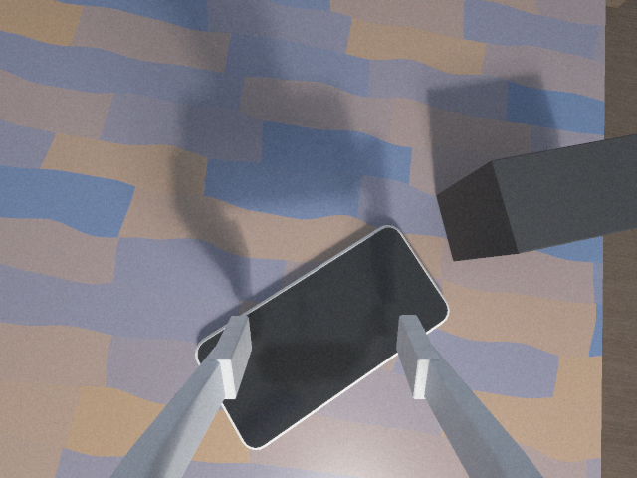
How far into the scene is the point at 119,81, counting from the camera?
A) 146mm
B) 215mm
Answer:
B) 215mm
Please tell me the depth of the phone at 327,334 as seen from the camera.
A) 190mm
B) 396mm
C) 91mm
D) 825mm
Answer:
A) 190mm
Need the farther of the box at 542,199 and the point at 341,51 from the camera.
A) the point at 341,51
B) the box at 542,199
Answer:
A) the point at 341,51
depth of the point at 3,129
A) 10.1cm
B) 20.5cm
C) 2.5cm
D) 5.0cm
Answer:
B) 20.5cm
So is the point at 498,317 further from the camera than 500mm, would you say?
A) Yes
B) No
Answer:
B) No
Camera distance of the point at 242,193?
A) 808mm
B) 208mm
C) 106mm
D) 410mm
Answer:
B) 208mm
